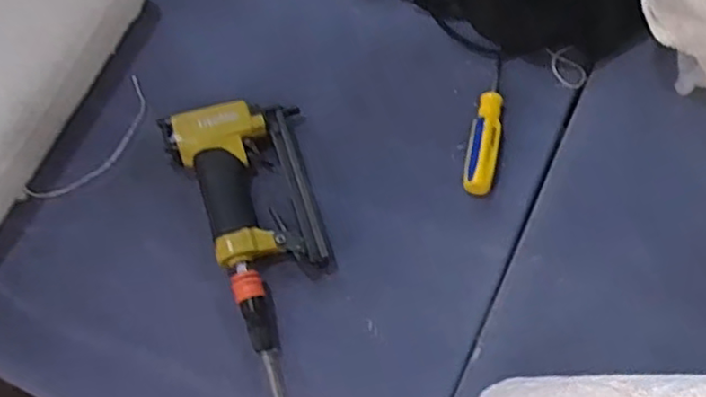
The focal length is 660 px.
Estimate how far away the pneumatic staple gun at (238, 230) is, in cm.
66.0
